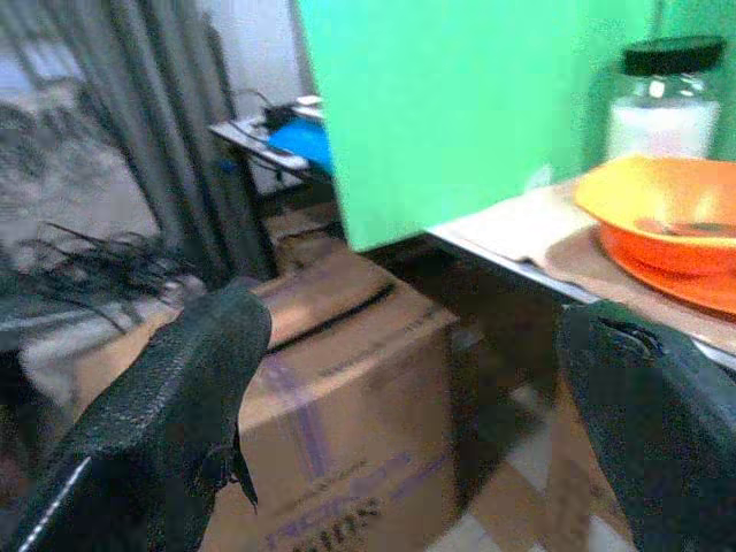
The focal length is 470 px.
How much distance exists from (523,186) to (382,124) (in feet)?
0.676

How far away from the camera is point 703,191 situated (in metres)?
0.416

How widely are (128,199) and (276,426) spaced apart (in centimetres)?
74.1

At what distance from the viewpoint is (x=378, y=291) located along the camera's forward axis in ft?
2.404

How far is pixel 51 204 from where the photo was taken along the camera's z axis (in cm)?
99.0

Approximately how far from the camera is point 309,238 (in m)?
0.989

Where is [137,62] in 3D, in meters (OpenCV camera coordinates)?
(-0.525, -0.477, 1.038)

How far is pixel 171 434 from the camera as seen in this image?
0.206 feet

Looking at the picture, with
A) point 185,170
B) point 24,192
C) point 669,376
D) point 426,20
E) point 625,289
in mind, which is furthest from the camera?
point 185,170

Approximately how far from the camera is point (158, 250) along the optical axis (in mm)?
1007

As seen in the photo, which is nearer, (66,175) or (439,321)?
(439,321)

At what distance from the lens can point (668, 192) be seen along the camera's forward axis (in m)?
0.435

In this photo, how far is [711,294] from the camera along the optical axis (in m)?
0.338

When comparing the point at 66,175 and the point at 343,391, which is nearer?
the point at 343,391

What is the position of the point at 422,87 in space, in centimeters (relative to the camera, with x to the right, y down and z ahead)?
(5.2, -19.7, 48.8)

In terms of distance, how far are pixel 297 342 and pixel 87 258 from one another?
0.610 m

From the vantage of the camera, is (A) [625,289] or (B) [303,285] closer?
(A) [625,289]

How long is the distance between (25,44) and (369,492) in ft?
3.547

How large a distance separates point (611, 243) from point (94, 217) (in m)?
1.033

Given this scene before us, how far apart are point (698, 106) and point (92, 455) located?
1.914 ft

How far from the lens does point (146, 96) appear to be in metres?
1.066

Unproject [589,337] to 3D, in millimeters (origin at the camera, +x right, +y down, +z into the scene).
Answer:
(40, 11, 87)

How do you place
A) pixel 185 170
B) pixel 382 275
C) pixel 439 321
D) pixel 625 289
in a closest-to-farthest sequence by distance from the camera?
pixel 625 289
pixel 439 321
pixel 382 275
pixel 185 170
